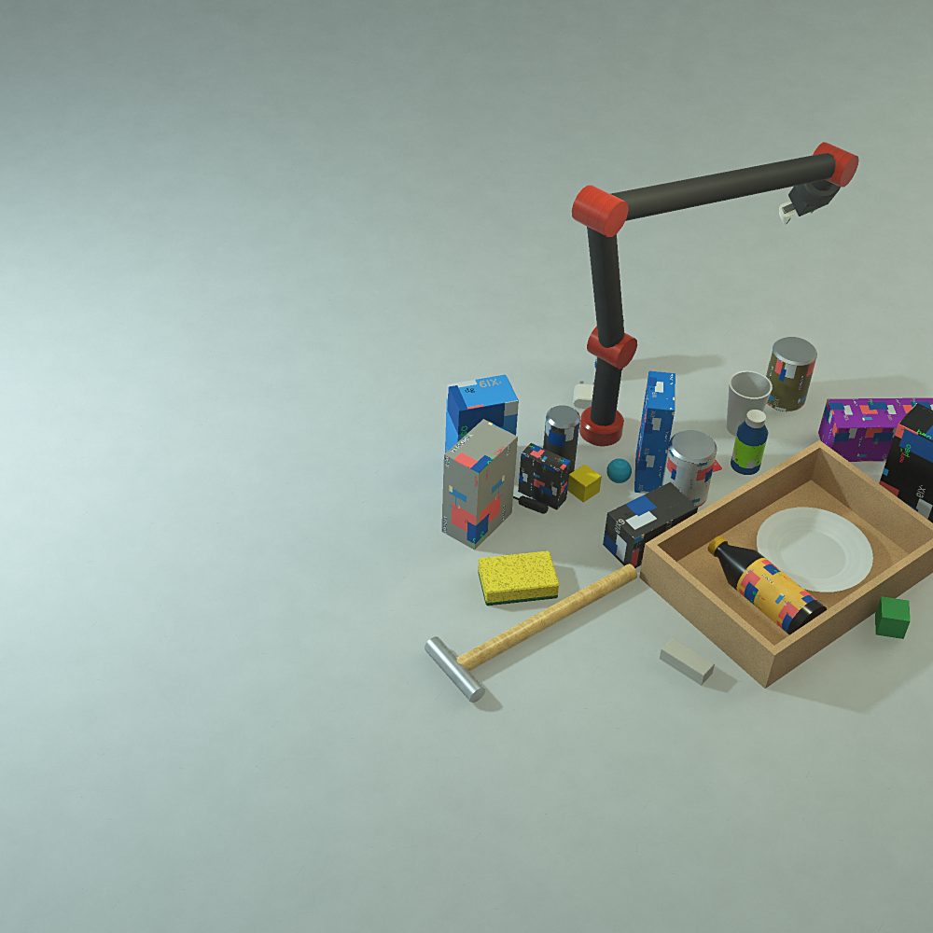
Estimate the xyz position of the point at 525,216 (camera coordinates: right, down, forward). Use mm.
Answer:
(117, -491, 2885)

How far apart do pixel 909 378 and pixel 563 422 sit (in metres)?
0.706

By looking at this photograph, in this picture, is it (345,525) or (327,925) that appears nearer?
(327,925)

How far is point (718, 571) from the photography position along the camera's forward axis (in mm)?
2220

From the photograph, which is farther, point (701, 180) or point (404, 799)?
point (701, 180)

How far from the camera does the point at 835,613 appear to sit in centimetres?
207.2

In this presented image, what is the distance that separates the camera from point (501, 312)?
2.664 meters

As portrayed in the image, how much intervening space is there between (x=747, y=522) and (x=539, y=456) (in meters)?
0.344

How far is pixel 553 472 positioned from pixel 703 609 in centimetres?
32.1

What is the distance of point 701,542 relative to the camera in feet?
7.370

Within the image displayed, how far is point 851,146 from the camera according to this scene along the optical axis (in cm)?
311.4

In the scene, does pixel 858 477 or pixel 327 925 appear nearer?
pixel 327 925

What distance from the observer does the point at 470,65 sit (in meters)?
3.309

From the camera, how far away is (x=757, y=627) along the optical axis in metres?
2.143

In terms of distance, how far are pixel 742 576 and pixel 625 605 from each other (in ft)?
0.576

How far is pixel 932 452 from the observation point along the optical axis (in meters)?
2.224

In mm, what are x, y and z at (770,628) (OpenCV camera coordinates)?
(444, 237, 2142)
